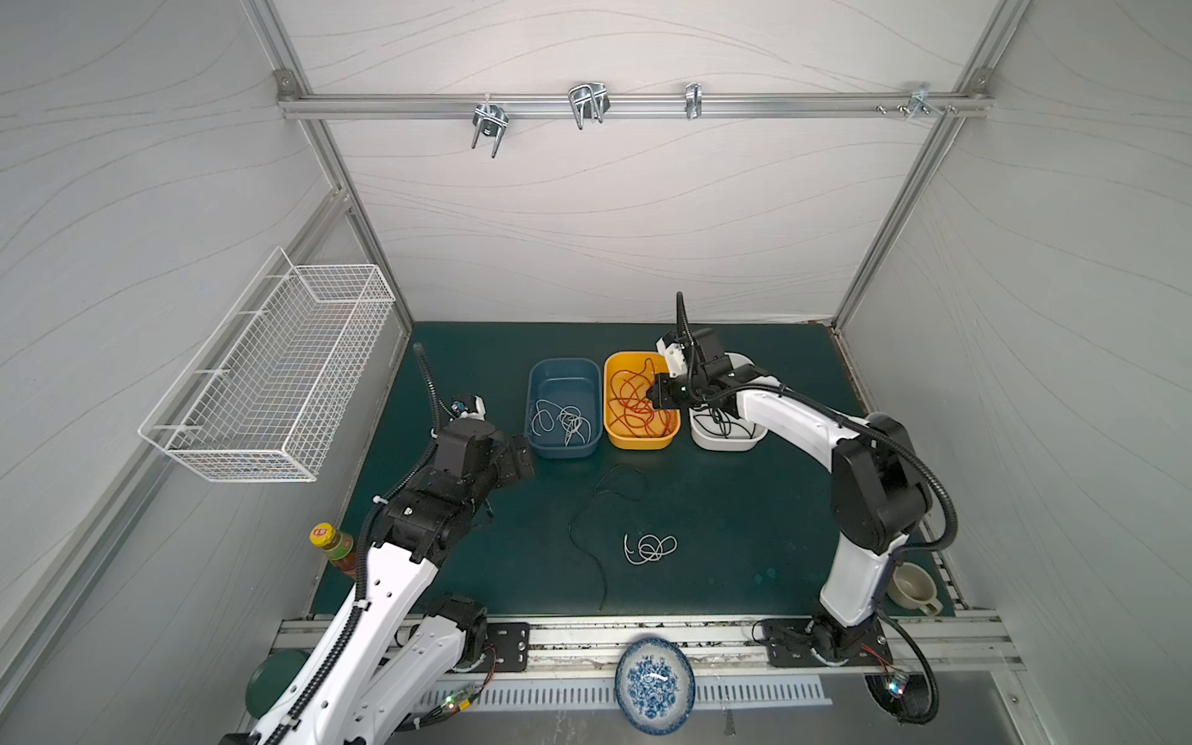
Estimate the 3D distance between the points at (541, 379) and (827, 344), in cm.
76.1
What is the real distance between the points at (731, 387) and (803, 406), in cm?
10.8
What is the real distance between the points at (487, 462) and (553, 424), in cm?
46.1
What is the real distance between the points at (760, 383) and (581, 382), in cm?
52.2
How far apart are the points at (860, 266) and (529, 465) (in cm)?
96.4
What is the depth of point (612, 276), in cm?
114.5
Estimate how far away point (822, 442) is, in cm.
53.5
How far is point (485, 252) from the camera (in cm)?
108.3
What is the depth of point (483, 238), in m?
1.054
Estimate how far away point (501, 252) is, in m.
1.084
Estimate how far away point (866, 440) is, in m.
0.533
